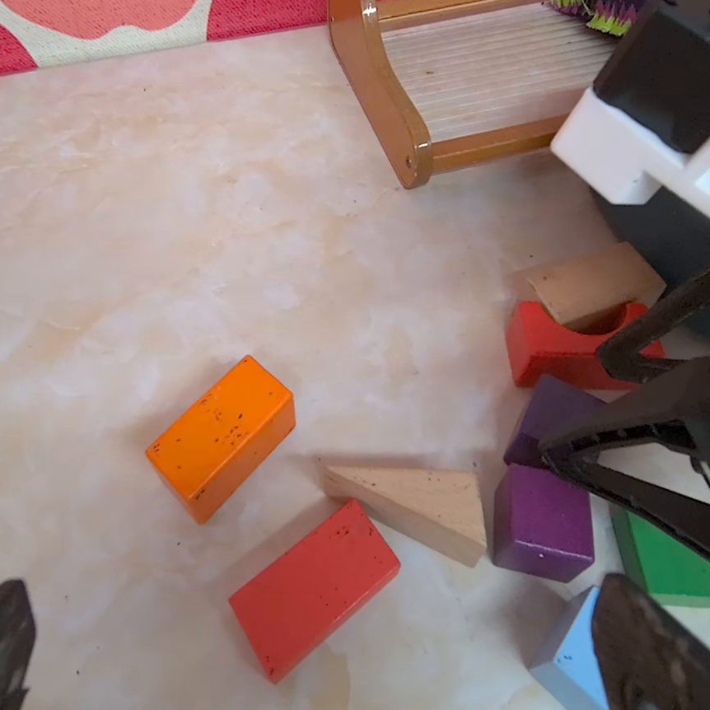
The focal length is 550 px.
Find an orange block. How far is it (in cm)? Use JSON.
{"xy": [222, 437], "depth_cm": 22.7}
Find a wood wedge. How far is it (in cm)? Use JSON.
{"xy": [416, 512], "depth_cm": 20.7}
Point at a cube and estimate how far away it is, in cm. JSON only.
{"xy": [543, 523], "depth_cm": 20.0}
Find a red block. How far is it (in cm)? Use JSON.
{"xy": [310, 586], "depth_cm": 20.5}
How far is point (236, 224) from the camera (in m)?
0.339
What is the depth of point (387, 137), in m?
0.362
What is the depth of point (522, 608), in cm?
21.1
